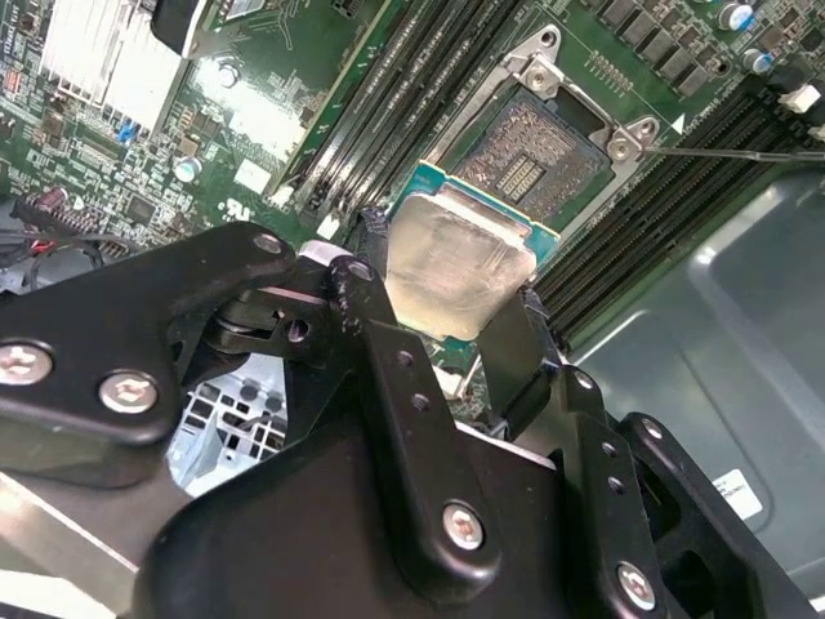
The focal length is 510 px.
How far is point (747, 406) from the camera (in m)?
0.184
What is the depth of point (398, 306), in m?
0.155
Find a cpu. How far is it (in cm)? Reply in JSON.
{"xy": [463, 257], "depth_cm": 14.3}
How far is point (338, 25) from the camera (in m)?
0.189
